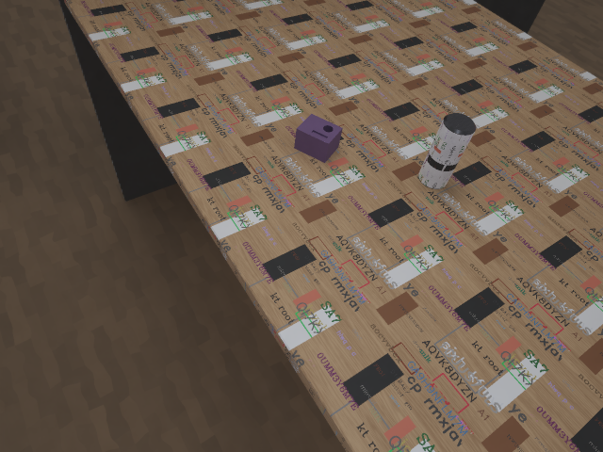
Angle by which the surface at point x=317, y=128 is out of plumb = 88°
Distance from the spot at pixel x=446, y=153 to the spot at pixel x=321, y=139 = 8 inches
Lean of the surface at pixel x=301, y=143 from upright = 0°
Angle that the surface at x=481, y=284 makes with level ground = 0°
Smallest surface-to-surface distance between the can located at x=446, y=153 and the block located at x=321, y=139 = 6 inches
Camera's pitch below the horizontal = 52°
